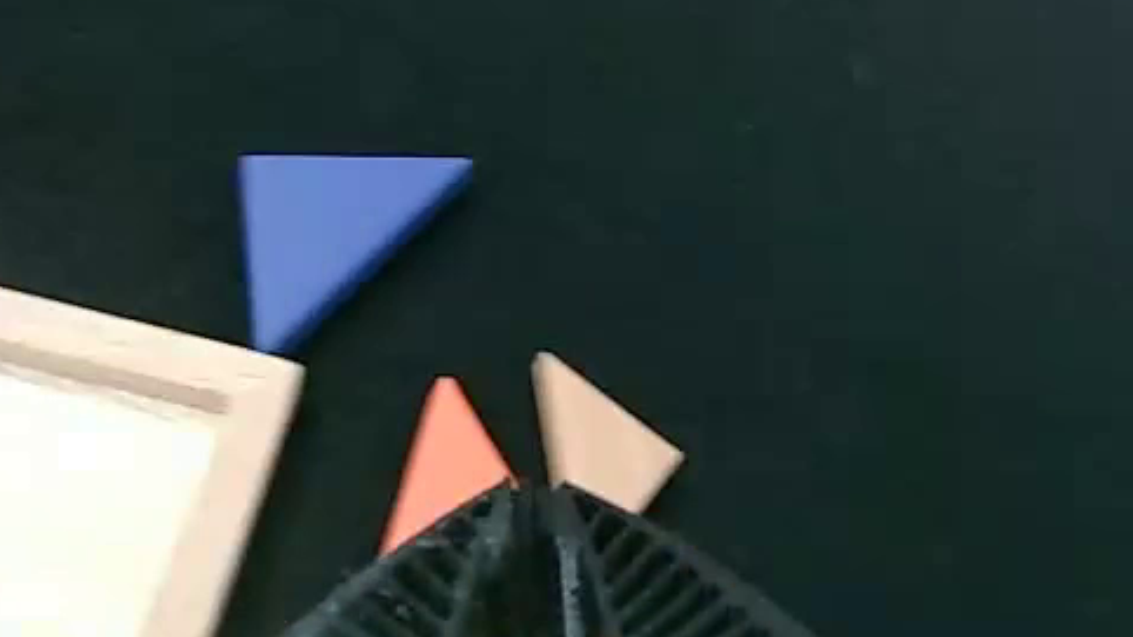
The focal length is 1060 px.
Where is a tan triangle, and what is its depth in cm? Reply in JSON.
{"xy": [602, 436], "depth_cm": 20.8}
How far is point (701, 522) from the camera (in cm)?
20.8
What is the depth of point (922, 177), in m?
0.279
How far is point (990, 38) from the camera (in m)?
0.321
